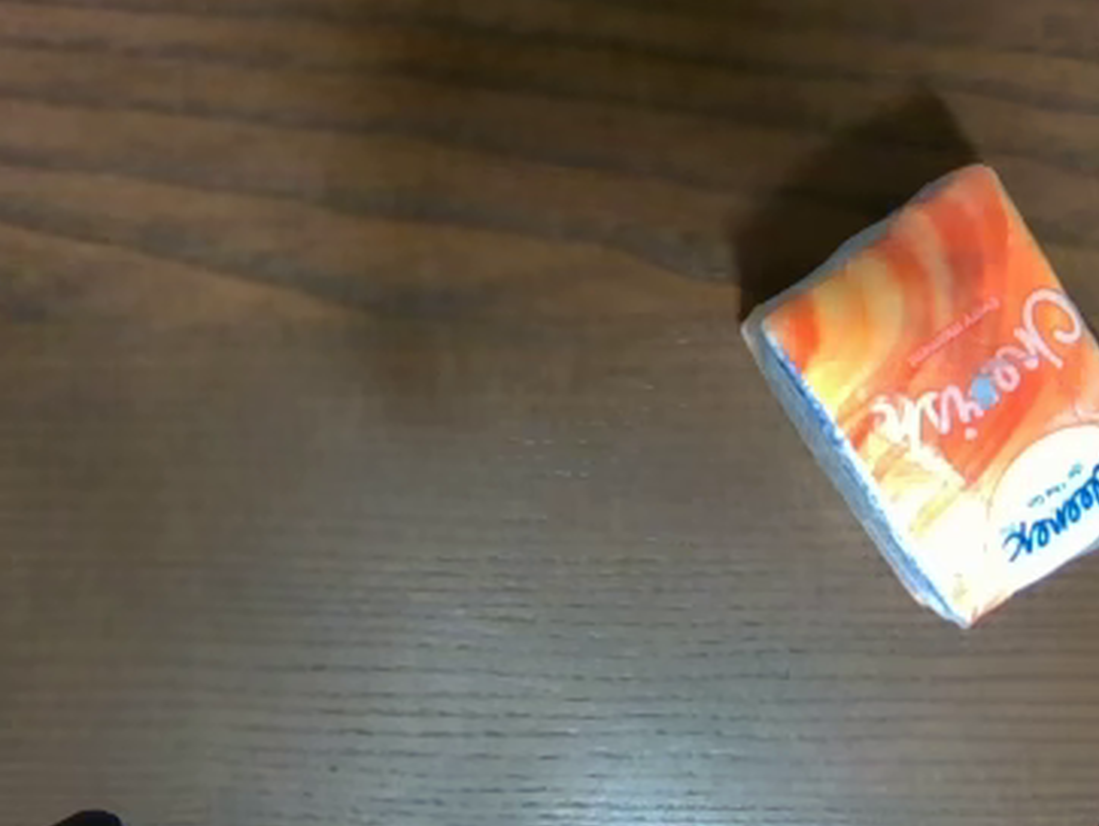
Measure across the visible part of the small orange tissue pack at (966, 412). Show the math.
Real size ≈ 7.3 cm
Endpoints: (856, 238), (1063, 564)
Apparent size = √((1063 − 856)² + (564 − 238)²) = 386 px
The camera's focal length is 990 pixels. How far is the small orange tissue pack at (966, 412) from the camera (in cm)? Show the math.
Depth = focal length × real size ÷ apparent size = 990 × 7.3 ÷ 386 = 18.7 cm
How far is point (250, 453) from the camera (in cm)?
20.9
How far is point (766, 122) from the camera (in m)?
0.20
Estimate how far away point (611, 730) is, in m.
0.22
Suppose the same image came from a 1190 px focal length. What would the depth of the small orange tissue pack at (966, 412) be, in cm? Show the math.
Depth = focal length × real size ÷ apparent size = 1190 × 7.3 ÷ 386 = 22.5 cm
